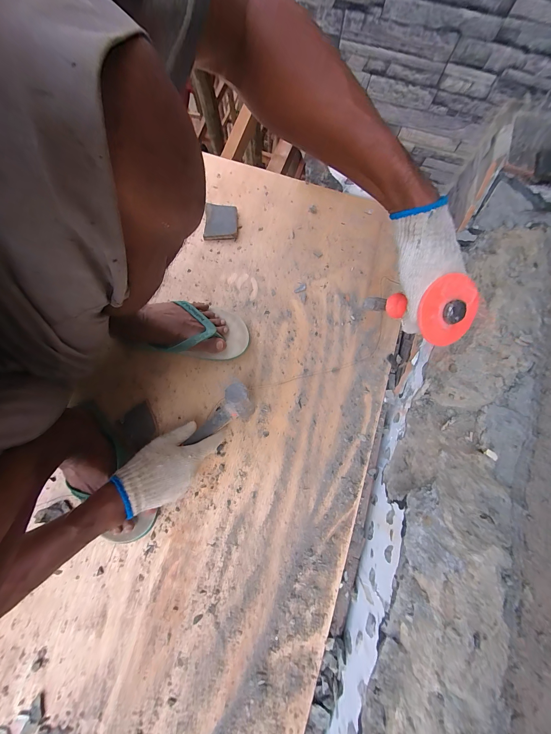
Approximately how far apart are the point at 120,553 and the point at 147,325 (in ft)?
1.32

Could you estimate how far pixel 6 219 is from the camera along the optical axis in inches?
5.28

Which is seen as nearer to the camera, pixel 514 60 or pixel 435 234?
pixel 435 234

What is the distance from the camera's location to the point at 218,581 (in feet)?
1.50

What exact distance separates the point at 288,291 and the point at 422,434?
15.07 inches

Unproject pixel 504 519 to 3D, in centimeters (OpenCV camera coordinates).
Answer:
(30.7, 20.6, 35.6)

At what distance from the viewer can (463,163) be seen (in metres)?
0.51

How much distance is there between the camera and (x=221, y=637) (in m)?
0.44

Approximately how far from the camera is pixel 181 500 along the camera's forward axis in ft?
1.60

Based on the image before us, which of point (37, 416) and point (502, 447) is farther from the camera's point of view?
point (502, 447)

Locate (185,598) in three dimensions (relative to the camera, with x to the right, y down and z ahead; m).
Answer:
(-0.154, 0.395, 0.452)

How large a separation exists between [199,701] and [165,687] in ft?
0.19

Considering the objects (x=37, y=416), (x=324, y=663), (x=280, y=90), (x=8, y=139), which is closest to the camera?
(x=8, y=139)

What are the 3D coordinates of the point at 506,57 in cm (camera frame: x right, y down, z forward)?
(32.7, -43.9, 37.5)

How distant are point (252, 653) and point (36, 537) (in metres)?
0.38

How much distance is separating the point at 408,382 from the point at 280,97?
465mm

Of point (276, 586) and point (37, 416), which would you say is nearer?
point (37, 416)

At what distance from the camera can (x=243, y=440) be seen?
0.51m

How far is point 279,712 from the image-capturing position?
1.365 ft

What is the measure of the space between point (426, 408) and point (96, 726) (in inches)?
29.06

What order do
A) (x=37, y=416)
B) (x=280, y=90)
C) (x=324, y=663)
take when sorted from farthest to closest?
(x=324, y=663), (x=37, y=416), (x=280, y=90)

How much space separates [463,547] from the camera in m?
0.34

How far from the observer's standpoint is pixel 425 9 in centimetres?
35.5
